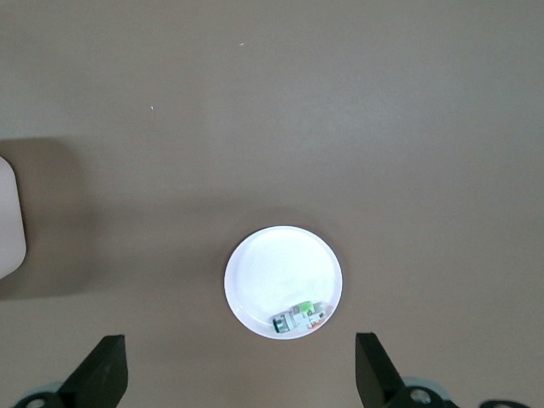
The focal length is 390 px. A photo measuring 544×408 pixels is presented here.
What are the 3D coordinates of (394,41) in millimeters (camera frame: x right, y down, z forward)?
(183, -243, 579)

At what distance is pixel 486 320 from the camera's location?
0.636 meters

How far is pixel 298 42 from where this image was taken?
0.579 meters

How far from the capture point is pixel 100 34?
57.7cm

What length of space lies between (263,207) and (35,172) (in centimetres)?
36.5

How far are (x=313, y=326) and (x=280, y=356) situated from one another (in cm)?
8.7

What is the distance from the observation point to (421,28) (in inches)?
22.68

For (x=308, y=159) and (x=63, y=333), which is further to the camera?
(x=63, y=333)

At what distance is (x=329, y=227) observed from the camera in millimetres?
616

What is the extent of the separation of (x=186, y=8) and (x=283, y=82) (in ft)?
0.594

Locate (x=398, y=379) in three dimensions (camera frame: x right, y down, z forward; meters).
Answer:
(0.038, 0.052, 0.116)

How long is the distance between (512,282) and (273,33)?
0.545 m

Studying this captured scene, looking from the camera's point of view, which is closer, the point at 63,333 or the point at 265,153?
the point at 265,153

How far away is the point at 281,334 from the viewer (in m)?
0.618

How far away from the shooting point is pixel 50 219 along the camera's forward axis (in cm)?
61.6

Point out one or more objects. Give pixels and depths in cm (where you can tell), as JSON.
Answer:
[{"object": "pink plate", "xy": [284, 280], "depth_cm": 62.1}, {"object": "small clear-and-green component", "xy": [300, 317]}]

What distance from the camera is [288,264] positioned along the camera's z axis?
617mm
